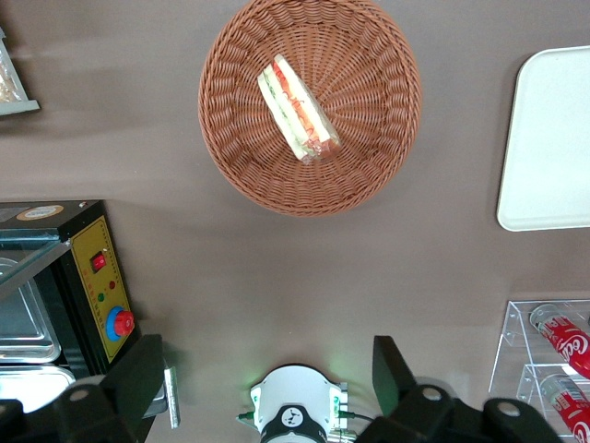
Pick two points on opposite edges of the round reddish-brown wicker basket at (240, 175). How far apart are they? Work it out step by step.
Actual size ≈ 29.1 cm
Edge pixels: (198, 107), (419, 107)
Size in pixels = 419 - 198 = 221 px
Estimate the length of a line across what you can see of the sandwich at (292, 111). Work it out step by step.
Actual size ≈ 5.4 cm
Edge pixels: (277, 121), (314, 97)
Size in pixels = sqrt((314 - 277)^2 + (121 - 97)^2) = 44 px
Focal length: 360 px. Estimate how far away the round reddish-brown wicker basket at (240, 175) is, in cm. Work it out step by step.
Distance from the camera = focal length * actual size / size in pixels = 360 * 29.1 / 221 = 47.4 cm
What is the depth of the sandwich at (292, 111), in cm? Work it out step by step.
Distance from the camera = focal length * actual size / size in pixels = 360 * 5.4 / 44 = 44.2 cm
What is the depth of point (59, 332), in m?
0.550
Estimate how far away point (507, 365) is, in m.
0.700
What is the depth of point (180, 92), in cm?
52.0
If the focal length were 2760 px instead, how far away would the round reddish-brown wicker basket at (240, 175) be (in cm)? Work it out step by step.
Distance from the camera = focal length * actual size / size in pixels = 2760 * 29.1 / 221 = 363.4 cm
